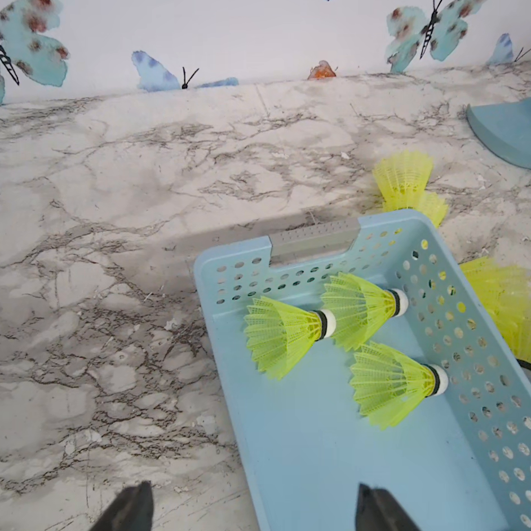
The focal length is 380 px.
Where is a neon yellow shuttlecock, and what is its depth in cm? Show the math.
Location: (394, 383)
Endpoints: (377, 425), (406, 356)
Span in pixels = sqrt((406 - 377)^2 + (425 - 356)^2) = 75 px
Actual span: about 6.0 cm
Depth = focal length * actual span / span in pixels = 380 * 6.0 / 75 = 30.4 cm
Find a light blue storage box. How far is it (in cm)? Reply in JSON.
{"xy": [477, 467], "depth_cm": 31.8}
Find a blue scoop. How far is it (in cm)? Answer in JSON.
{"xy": [526, 131], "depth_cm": 53.0}
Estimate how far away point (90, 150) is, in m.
0.427
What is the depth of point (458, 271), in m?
0.305
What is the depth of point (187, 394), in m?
0.317
